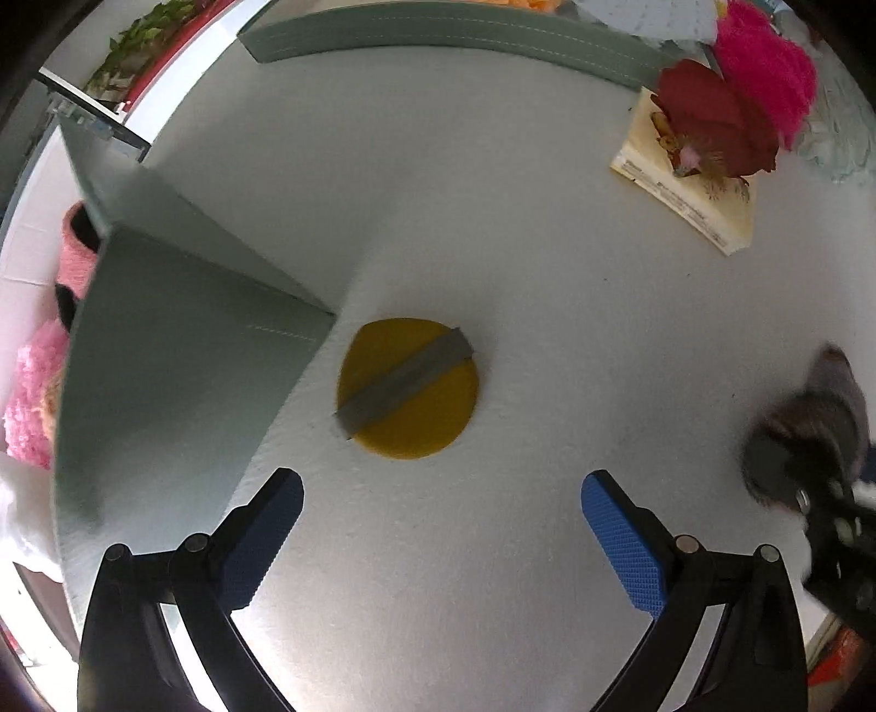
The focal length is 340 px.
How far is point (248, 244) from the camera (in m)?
0.14
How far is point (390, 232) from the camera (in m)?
0.13
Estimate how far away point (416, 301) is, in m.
0.13
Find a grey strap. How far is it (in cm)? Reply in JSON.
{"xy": [408, 386], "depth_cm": 12.6}
